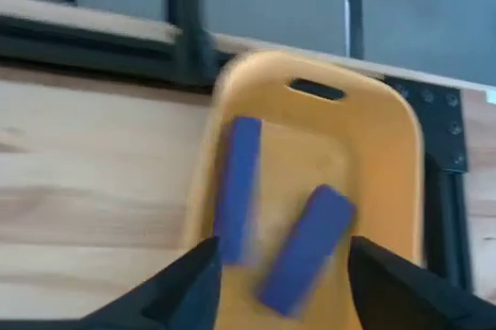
Find the true width of the blue block at 323,225. Use cm. Answer: 2.7
Along its longest axis, how long is the blue block at 323,225, in cm? Answer: 7.9
